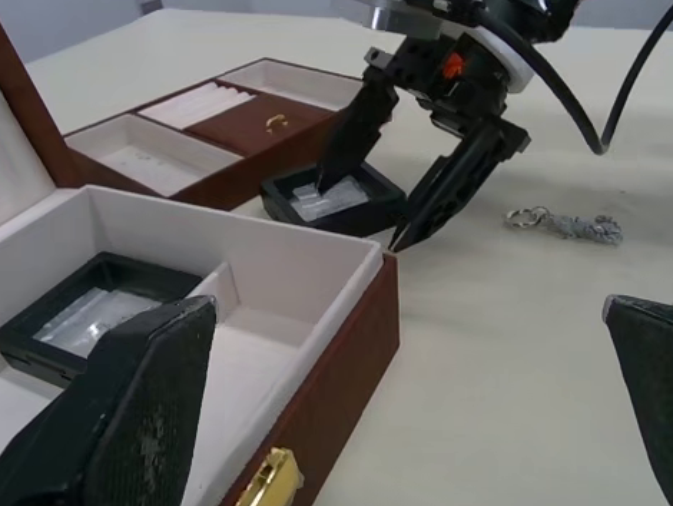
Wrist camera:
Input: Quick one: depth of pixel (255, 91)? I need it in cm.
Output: Pixel (255, 91) sits about 46.2 centimetres away.
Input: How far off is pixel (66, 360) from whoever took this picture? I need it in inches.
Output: It's 9.6 inches away.
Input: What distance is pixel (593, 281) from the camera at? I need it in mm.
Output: That's 277 millimetres.
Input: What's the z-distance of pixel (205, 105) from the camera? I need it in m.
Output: Looks like 0.458 metres.
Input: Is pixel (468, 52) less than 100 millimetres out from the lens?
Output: No.
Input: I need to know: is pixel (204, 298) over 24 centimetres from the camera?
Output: No.
